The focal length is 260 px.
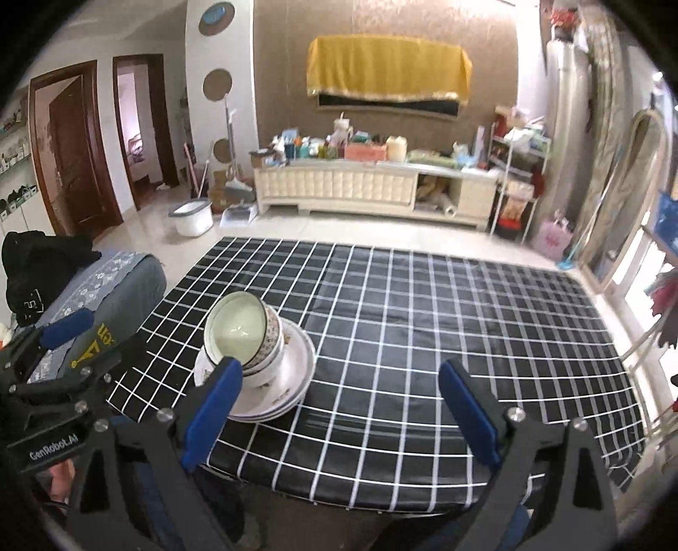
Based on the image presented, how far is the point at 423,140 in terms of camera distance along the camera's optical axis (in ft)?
5.389

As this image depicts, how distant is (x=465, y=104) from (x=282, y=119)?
4.604ft

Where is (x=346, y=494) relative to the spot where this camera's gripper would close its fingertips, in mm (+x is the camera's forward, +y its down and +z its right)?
(115, 218, 8)

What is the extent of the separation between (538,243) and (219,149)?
8.939 feet

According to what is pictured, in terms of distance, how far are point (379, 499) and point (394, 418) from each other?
122mm

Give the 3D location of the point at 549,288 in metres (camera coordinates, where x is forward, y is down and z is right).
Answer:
(0.540, 0.004, 0.578)

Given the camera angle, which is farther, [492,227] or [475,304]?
[492,227]

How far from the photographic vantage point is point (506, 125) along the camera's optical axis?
1.257 meters

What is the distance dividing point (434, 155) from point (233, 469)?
6.304 feet

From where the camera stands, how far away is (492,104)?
1.326 metres

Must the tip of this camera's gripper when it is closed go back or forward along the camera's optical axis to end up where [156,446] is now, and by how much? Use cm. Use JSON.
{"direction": "back", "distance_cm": 7.5}

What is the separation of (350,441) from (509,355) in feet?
1.071

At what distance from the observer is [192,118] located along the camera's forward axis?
1.690 m

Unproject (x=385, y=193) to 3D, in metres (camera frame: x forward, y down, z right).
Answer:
(1.671, -0.641, 0.314)

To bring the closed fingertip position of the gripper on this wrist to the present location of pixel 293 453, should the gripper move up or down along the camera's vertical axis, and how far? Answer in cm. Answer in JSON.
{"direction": "down", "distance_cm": 18.3}

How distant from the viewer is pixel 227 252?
2.179 feet

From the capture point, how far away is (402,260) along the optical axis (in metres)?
0.632

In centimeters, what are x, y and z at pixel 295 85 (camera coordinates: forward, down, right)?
(152.0, -154.3, -33.9)

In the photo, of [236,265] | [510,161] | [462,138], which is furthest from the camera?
[462,138]

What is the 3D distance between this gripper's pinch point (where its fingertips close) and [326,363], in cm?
29.1

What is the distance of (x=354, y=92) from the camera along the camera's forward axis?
4.785 ft

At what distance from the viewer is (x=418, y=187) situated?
174.8 centimetres

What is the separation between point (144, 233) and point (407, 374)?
2.410 metres

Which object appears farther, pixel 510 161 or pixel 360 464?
pixel 510 161

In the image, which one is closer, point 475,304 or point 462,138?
point 475,304

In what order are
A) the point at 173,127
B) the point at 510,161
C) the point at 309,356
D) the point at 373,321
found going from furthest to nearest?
the point at 173,127 → the point at 510,161 → the point at 373,321 → the point at 309,356

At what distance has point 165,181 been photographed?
286.9 centimetres
